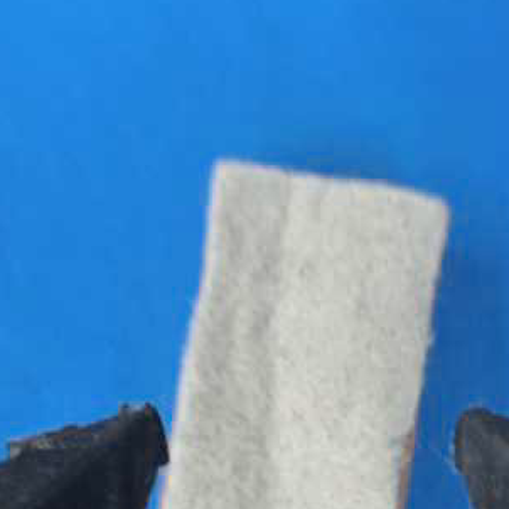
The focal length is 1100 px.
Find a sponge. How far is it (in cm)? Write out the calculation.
Pixel: (294, 422)
Edge pixels: (179, 392), (413, 427)
Apparent span = √((413 − 179)² + (427 − 392)²) = 237 px
True span ≈ 5.3 cm
Distance = focal length × true span ÷ apparent span = 1100 × 5.3 ÷ 237 = 24.6 cm
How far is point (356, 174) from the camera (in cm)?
28.7
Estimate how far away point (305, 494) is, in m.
0.244
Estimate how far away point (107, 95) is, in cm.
28.7
